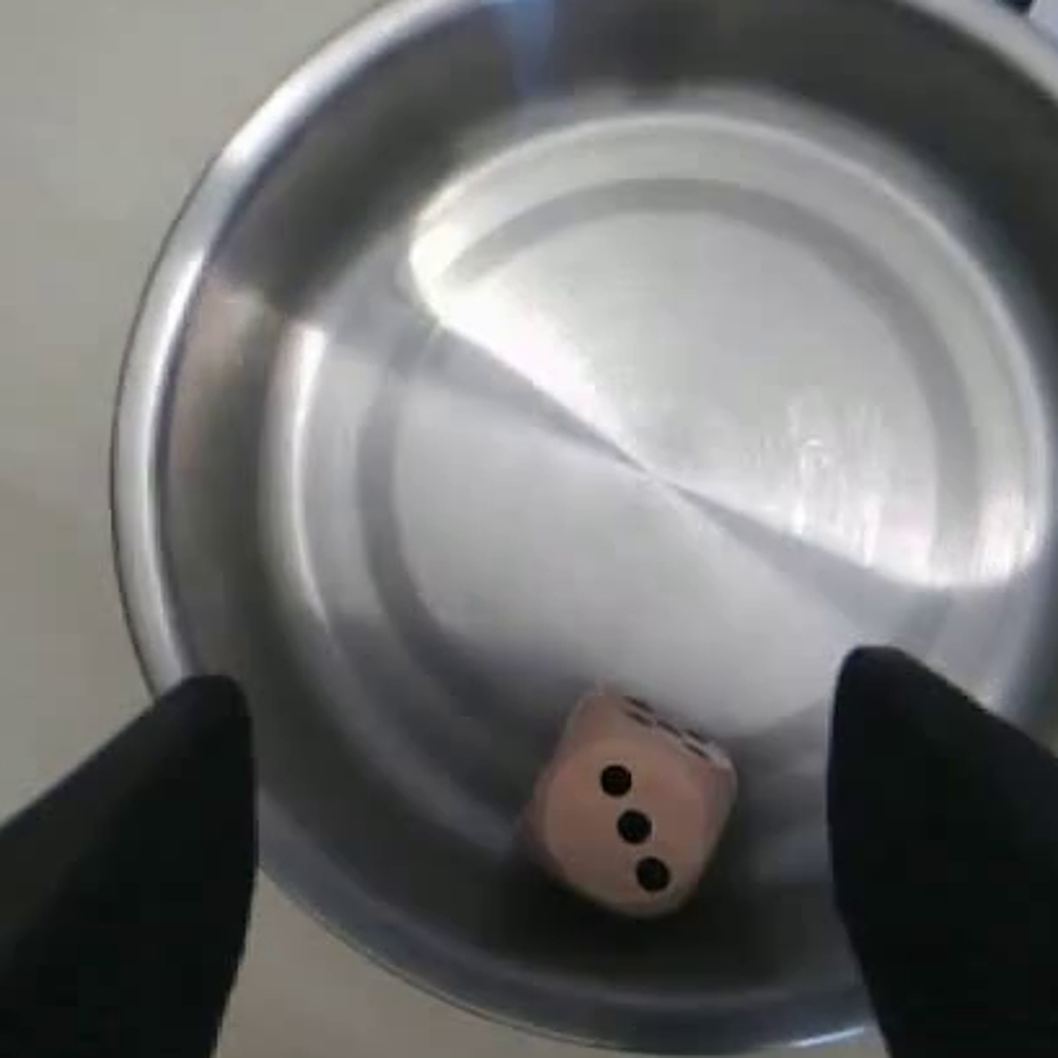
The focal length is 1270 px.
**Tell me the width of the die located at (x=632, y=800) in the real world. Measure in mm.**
30

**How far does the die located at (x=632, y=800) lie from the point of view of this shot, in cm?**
20.9

